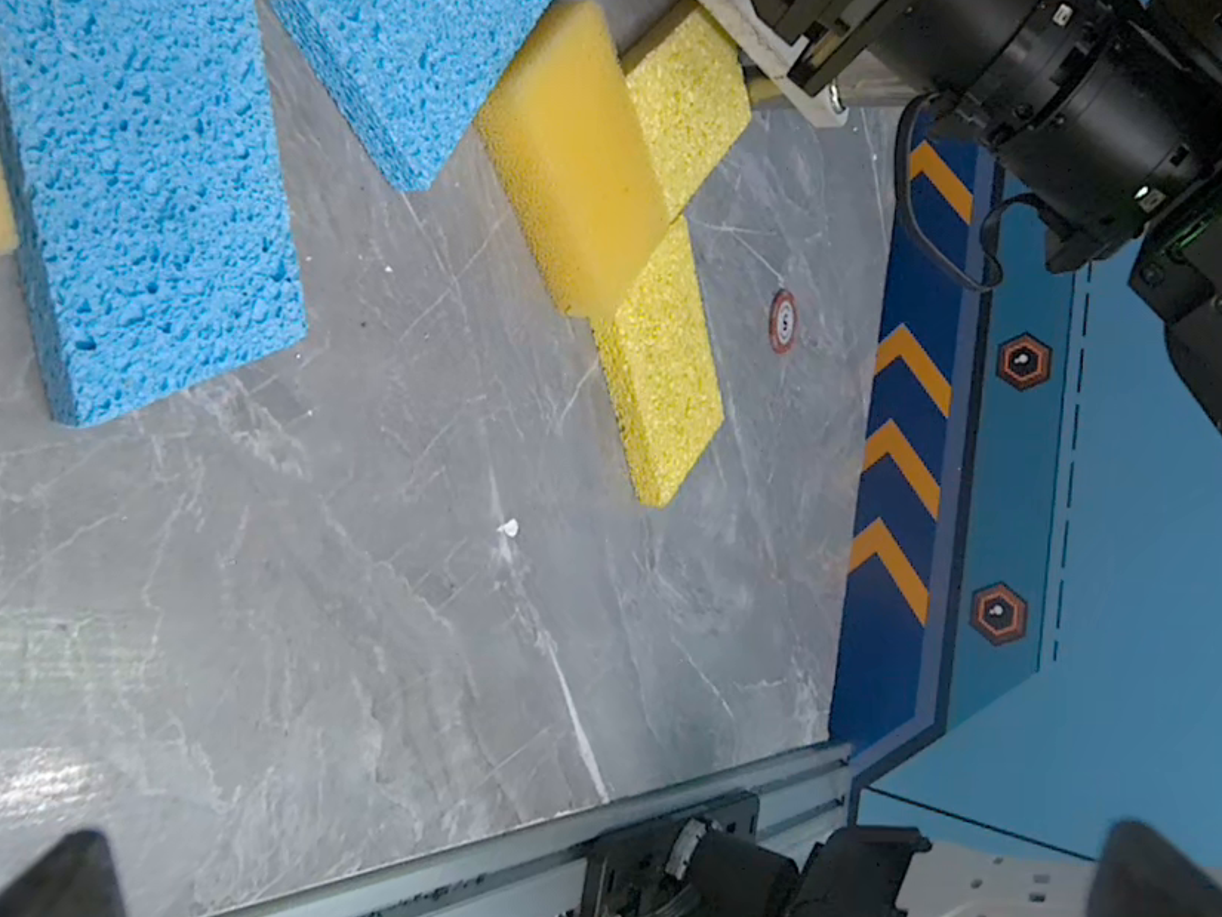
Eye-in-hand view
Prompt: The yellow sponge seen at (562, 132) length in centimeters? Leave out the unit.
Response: 11.2

